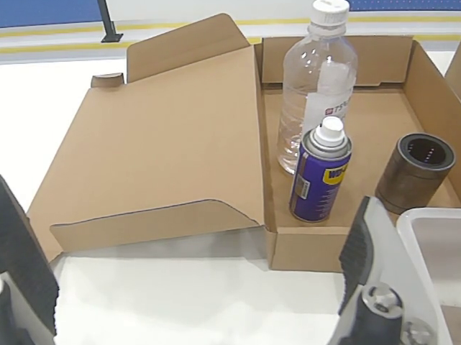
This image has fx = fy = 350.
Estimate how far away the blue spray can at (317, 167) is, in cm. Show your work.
True size ≈ 4.1 cm
Edge pixels: (297, 164), (345, 173)
Size in the image = √((345 - 297)² + (173 - 164)²) = 49 px
Distance = focal length × true size / size in the image = 350 × 4.1 / 49 = 29.3 cm
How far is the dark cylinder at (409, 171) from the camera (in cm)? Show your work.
True size ≈ 4.9 cm
Edge pixels: (390, 158), (436, 189)
Size in the image = √((436 - 390)² + (189 - 158)²) = 55 px
Distance = focal length × true size / size in the image = 350 × 4.9 / 55 = 31.2 cm
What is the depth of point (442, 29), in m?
2.12
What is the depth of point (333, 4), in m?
0.28
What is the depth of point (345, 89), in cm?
31.2
